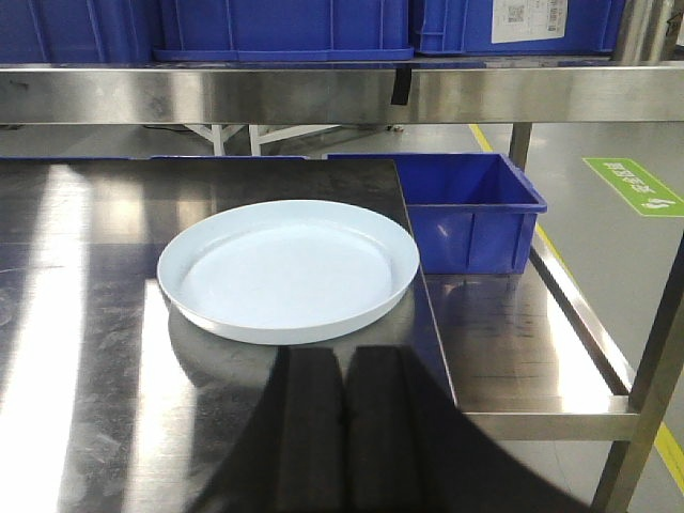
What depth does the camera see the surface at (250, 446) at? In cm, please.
8.3 centimeters
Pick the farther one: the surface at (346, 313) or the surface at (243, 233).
The surface at (243, 233)
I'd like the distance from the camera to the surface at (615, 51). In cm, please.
63.6 centimeters
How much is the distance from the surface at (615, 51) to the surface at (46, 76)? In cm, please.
64.9 centimeters
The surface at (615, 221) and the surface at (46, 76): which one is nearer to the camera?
The surface at (46, 76)
